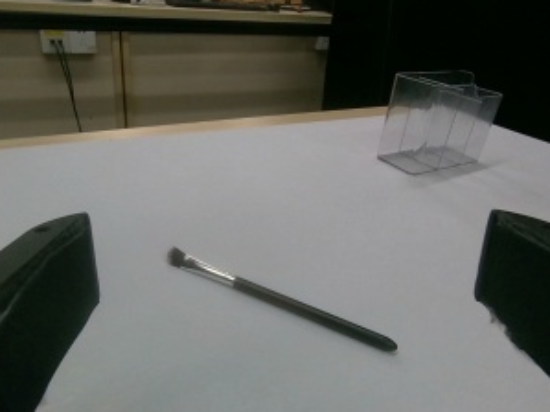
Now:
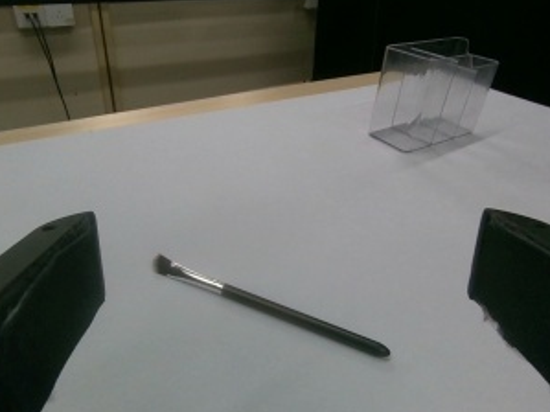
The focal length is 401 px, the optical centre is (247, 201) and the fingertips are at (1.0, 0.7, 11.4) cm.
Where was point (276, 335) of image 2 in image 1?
[286, 326]
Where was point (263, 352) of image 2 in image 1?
[273, 341]
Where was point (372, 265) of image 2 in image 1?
[380, 270]
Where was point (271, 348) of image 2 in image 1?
[281, 338]
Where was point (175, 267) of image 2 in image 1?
[189, 260]
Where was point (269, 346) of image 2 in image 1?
[279, 336]
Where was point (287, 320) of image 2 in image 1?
[298, 313]
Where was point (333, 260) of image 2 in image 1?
[342, 263]
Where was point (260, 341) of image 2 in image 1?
[270, 330]
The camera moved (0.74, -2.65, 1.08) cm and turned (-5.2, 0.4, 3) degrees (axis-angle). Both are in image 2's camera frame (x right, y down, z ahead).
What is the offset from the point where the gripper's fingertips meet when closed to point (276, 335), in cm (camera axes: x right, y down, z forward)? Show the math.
In image 1: (286, 326)
Lens distortion: small
With the camera's turn undone = (286, 326) rotated by (5.2, -0.4, -3) degrees = (288, 285)
Disparity in y = 285 − 335 = -50 px
Pixels from centre = 285 − 201 = 84 px
Depth = (focal length × move down − pixels from centre × move ahead) / disparity = (401 × (-2.65) − 84 × 1.08) / (-50) = (-1062.65 − 90.72) / (-50) = -1153.37 / (-50) = 23.1 cm
Right of the camera = (x − centre x) × depth / focal length = (276 − 247) × 23.1 / 401 = 1.7 cm
Down from the camera = (y − centre y) × depth / focal length = (335 − 201) × 23.1 / 401 = 7.7 cm
Offset = (right, down, depth) − fingertips = (1.7, 7.7, 23.1) − (1.0, 0.7, 11.4) = (0.7, 7.0, 11.7) cm
Between the fingers? no
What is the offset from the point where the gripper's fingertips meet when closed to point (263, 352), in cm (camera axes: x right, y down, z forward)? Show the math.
In image 1: (273, 341)
Lens distortion: small
With the camera's turn undone = (273, 341) rotated by (5.2, -0.4, -3) degrees = (276, 300)
Disparity in y = 300 − 352 = -52 px
Pixels from centre = 300 − 201 = 99 px
Depth = (focal length × move down − pixels from centre × move ahead) / disparity = (401 × (-2.65) − 99 × 1.08) / (-52) = (-1062.65 − 106.92) / (-52) = -1169.57 / (-52) = 22.5 cm
Right of the camera = (x − centre x) × depth / focal length = (263 − 247) × 22.5 / 401 = 0.9 cm
Down from the camera = (y − centre y) × depth / focal length = (352 − 201) × 22.5 / 401 = 8.5 cm
Offset = (right, down, depth) − fingertips = (0.9, 8.5, 22.5) − (1.0, 0.7, 11.4) = (-0.1, 7.8, 11.1) cm
Between the fingers? no
